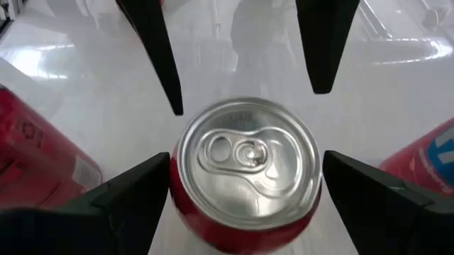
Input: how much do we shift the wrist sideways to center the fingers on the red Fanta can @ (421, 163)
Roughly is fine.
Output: 13 cm to the right
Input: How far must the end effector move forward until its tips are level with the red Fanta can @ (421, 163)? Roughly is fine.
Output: 5 cm
